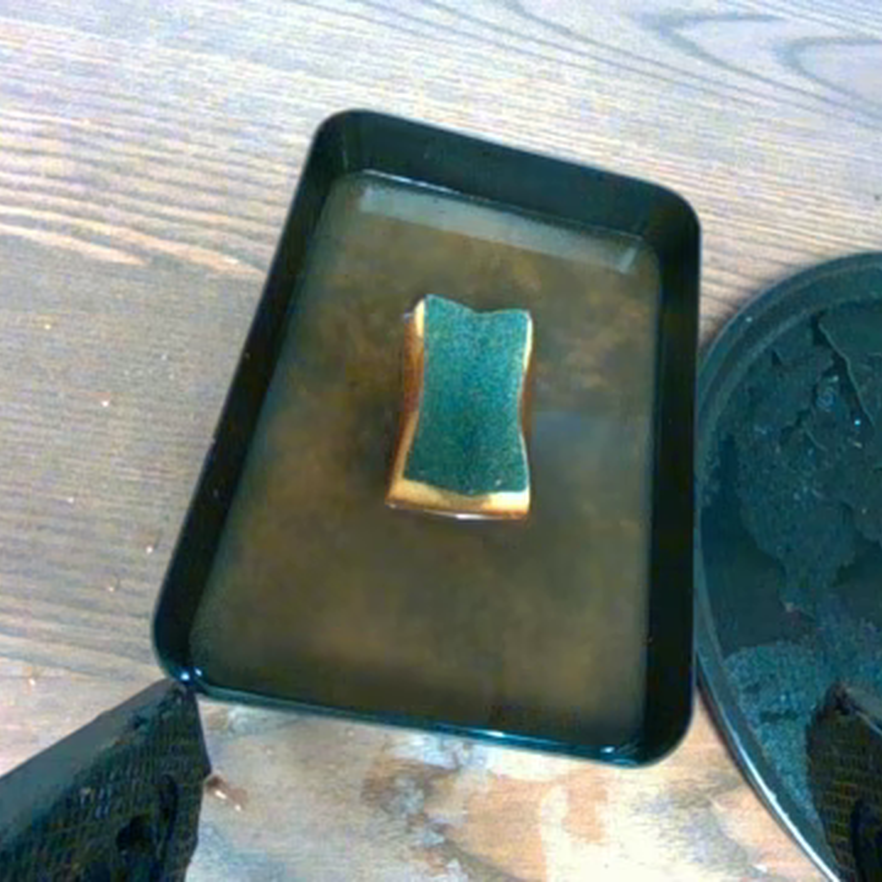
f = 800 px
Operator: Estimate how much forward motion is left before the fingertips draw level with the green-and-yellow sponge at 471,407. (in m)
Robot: Approximately 0.227 meters.
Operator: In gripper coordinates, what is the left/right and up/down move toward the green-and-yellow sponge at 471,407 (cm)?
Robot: Aligning the claw with the green-and-yellow sponge at 471,407 in the end effector's frame takes 1.5 centimeters to the left and 5.8 centimeters down.
